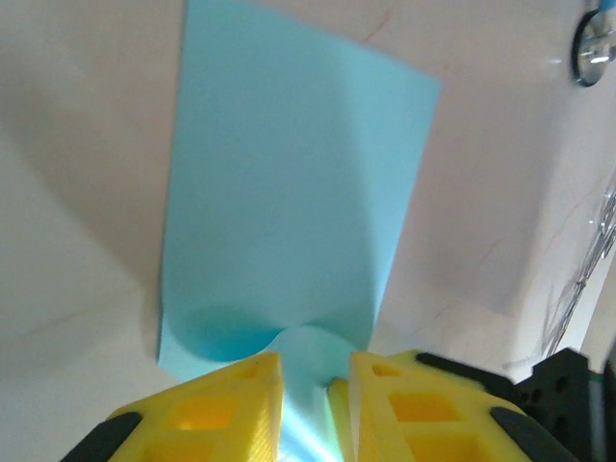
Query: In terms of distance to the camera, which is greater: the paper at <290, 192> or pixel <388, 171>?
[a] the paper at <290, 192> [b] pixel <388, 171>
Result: [b]
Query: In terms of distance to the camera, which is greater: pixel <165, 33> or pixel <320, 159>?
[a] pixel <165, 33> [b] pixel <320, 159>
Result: [b]
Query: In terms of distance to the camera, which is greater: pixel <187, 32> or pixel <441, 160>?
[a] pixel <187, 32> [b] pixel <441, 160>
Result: [b]
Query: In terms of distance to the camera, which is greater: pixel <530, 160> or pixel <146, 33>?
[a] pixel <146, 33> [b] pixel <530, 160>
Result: [b]
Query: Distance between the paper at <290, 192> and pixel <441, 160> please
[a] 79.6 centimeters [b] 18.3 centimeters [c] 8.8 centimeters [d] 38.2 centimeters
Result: [c]
